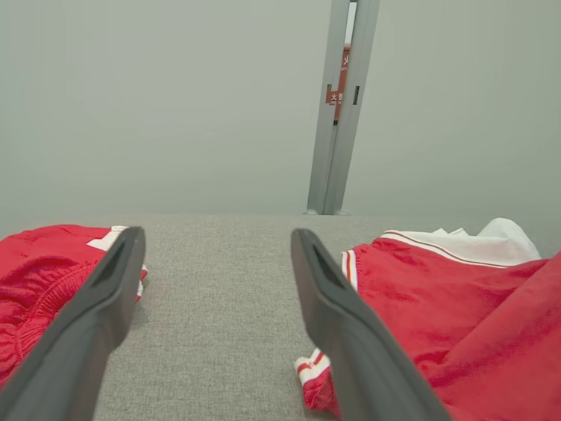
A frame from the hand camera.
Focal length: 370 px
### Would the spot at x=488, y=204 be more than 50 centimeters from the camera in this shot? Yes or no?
Yes.

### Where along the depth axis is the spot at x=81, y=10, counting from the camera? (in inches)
About 22.8 inches.

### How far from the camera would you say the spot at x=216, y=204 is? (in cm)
About 77.5 centimeters.

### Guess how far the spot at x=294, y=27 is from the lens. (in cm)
About 65.8 centimeters.

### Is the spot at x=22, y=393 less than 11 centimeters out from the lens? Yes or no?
Yes.

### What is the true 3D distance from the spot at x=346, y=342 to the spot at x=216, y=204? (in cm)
About 71.5 centimeters.

